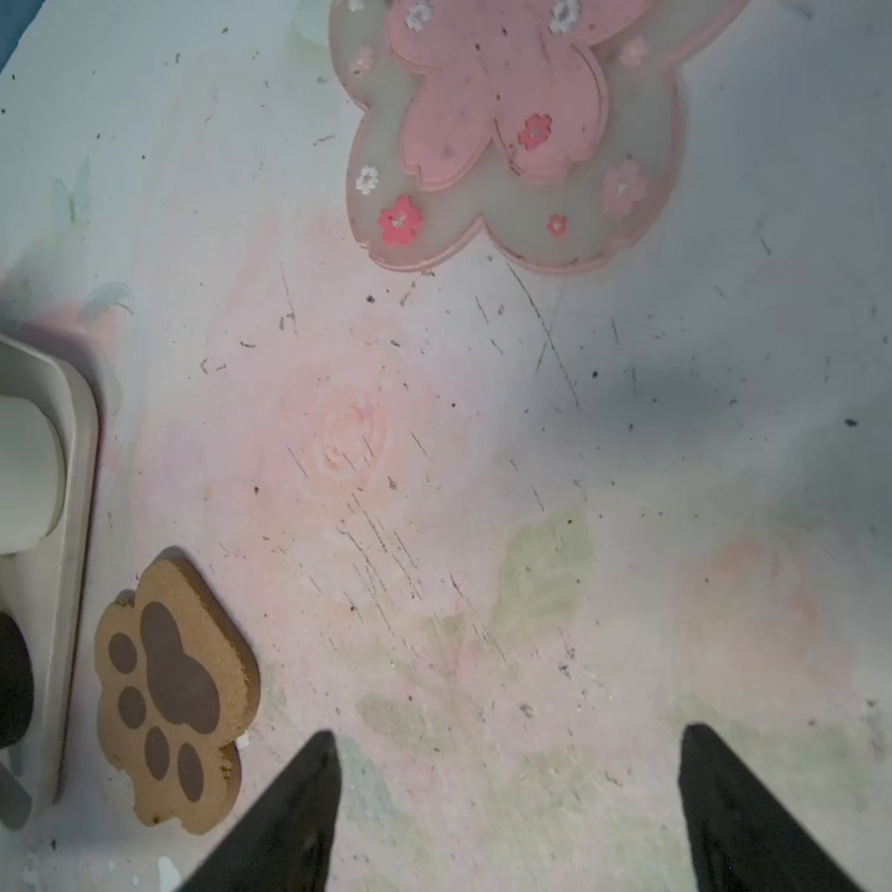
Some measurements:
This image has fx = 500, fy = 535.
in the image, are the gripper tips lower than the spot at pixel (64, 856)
no
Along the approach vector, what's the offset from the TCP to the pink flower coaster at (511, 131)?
roughly 135 millimetres
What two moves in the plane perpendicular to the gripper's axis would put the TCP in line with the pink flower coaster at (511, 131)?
right 3 millimetres / up 105 millimetres
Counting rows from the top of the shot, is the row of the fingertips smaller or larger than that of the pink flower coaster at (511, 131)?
larger
